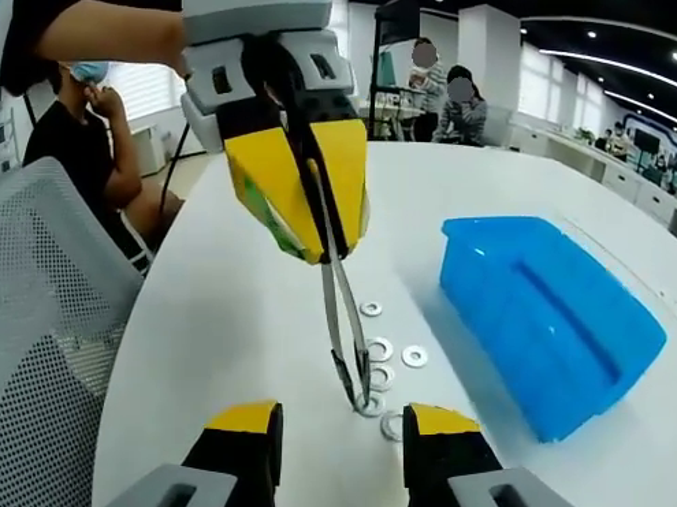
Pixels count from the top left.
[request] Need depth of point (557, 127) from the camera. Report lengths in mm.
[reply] Roughly 3992 millimeters.
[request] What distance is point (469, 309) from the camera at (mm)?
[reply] Roughly 181 millimeters.
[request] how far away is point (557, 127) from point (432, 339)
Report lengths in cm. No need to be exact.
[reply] Roughly 617 centimeters.
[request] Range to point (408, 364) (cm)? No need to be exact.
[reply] Roughly 16 centimeters.
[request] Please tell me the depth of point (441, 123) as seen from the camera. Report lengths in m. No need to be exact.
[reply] Roughly 2.02 meters.
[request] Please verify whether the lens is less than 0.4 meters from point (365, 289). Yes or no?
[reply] Yes.
